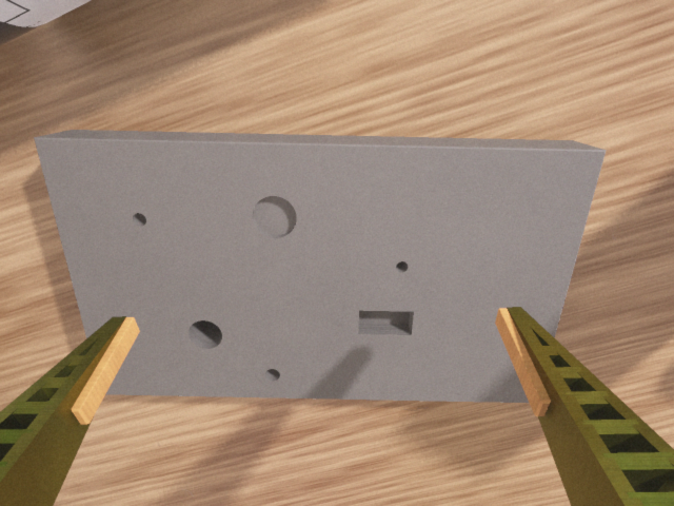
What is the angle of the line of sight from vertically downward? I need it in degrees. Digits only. 23
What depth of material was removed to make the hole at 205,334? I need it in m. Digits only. 0.013
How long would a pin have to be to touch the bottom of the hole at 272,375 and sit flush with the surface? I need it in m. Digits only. 0.004
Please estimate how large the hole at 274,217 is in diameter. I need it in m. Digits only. 0.015
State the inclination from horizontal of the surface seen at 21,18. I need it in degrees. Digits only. 85
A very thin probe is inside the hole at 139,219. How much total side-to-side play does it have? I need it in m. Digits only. 0.005
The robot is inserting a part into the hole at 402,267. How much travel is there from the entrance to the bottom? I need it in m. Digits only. 0.006
